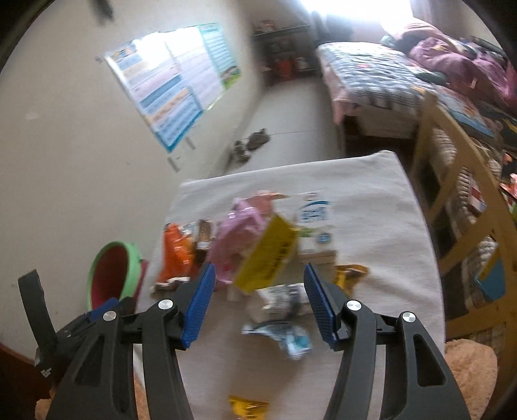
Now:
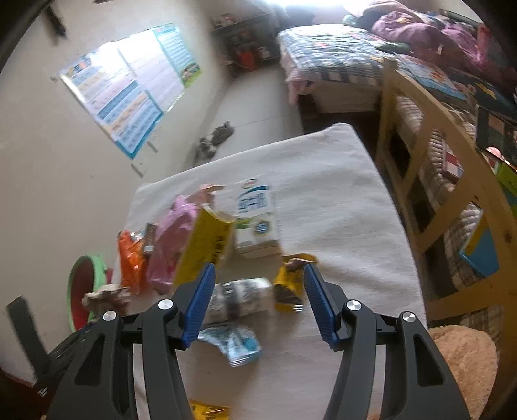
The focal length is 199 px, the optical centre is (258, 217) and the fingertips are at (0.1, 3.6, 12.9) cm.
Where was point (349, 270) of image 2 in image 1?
[390, 282]
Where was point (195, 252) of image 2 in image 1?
[260, 254]
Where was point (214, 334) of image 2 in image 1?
[273, 330]
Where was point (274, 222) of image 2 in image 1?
[335, 235]
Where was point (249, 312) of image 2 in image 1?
[306, 312]
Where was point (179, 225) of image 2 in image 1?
[242, 226]
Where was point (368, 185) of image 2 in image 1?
[408, 211]
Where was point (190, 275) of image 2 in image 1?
[250, 275]
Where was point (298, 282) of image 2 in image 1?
[351, 288]
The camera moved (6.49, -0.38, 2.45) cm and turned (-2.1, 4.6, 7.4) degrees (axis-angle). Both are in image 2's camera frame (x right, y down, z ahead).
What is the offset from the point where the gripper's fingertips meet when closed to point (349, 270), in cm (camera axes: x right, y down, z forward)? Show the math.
Match in image 1: (390, 282)
Lens distortion: too large to triangulate
Depth ≈ 21.5 cm
Right of the camera ≈ 10.9 cm
Down from the camera ≈ 6.3 cm
From the fingertips = (right, down, depth) - fingertips = (10.9, 6.3, 21.5) - (0.1, 3.6, 12.9) = (10.8, 2.7, 8.6) cm
Would the fingertips close on that exact spot? no
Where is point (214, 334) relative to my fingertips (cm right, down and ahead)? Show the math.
Match in image 1: (273, 330)
Lens distortion: too large to triangulate
Depth ≈ 18.4 cm
Right of the camera ≈ -4.8 cm
Down from the camera ≈ 12.6 cm
From the fingertips = (right, down, depth) - fingertips = (-4.8, 12.6, 18.4) - (0.1, 3.6, 12.9) = (-4.9, 9.0, 5.5) cm
Would the fingertips close on that exact spot? no
